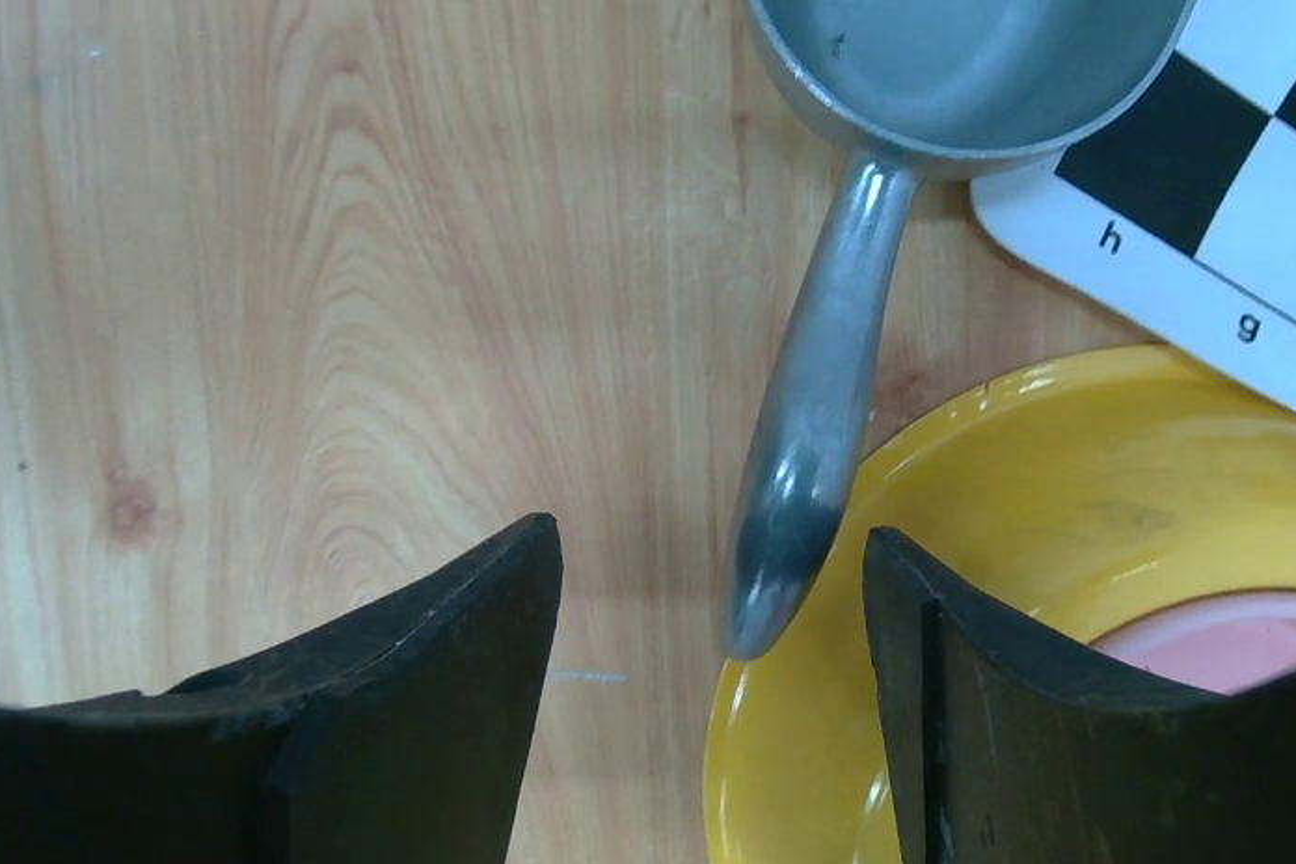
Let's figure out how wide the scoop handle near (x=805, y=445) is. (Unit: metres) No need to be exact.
Something like 0.02 metres.
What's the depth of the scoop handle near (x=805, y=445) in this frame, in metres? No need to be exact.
It's 0.14 metres away.
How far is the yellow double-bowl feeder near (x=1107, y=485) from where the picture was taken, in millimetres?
Its depth is about 156 millimetres.
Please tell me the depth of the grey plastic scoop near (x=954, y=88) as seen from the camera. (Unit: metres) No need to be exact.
0.17 metres or so.
